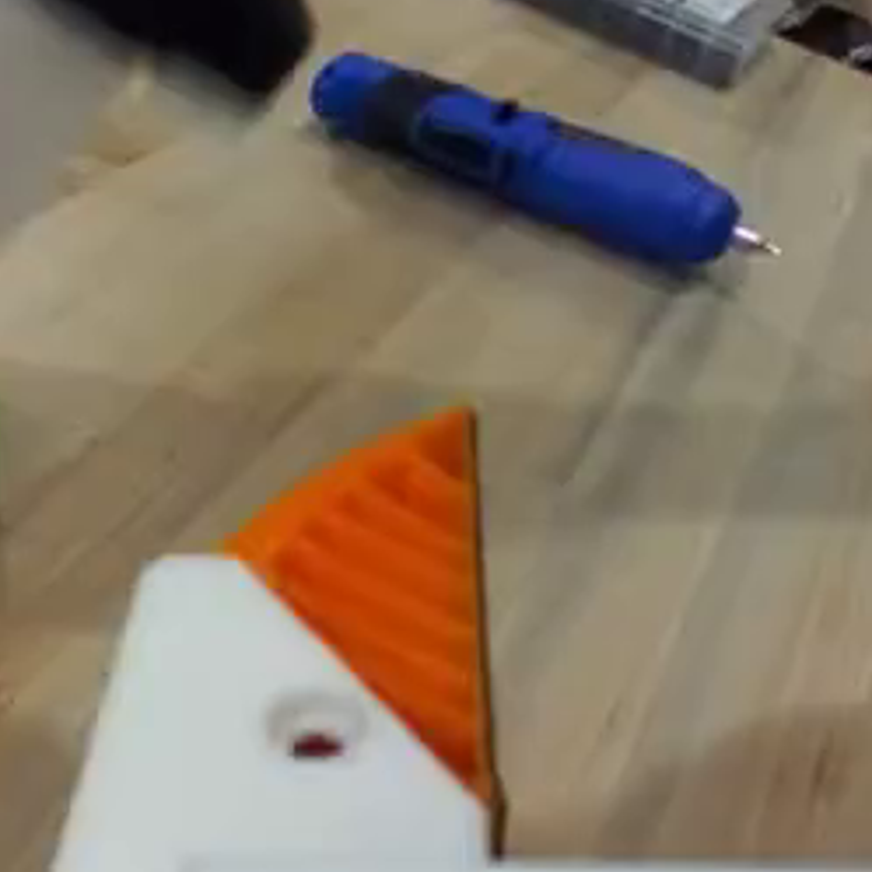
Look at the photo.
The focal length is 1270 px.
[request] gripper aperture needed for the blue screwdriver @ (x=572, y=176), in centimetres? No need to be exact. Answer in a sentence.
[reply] To grasp the blue screwdriver @ (x=572, y=176), the gripper must open about 4 centimetres.
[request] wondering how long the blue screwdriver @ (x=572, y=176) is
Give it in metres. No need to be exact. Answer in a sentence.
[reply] Physically, the blue screwdriver @ (x=572, y=176) is about 0.23 metres in length.
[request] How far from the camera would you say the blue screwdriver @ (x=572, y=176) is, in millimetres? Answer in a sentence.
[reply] Looking through the camera, the blue screwdriver @ (x=572, y=176) is about 569 millimetres away.
